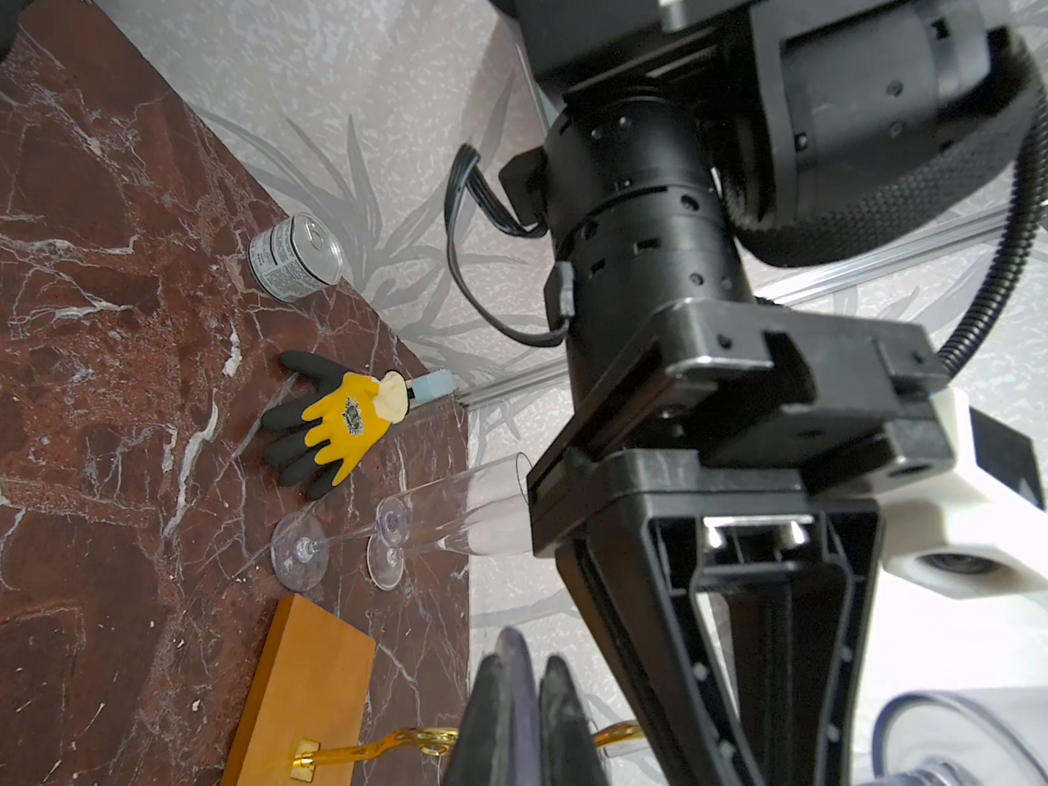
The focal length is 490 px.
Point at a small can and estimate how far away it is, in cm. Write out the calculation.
Position in the image: (297, 253)
Opposite edges: (257, 280), (335, 238)
Size in the image = √((335 − 257)² + (280 − 238)²) = 89 px
Physical size ≈ 9.4 cm
Depth = focal length × physical size ÷ size in the image = 490 × 9.4 ÷ 89 = 51.8 cm
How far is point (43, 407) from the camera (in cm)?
31.3
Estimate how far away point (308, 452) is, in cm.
48.4
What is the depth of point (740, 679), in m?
0.126
